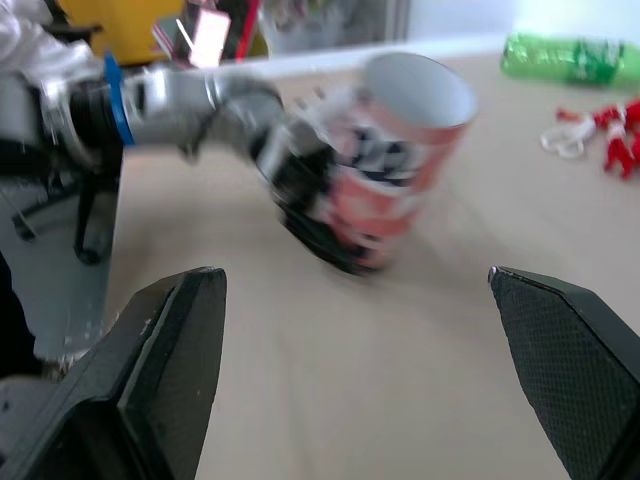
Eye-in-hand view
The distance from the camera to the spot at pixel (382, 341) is 0.26 m.
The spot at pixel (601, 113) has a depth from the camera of 0.47 m.
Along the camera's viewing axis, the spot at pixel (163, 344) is 0.06 m out.
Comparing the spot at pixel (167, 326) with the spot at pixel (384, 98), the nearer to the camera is the spot at pixel (167, 326).
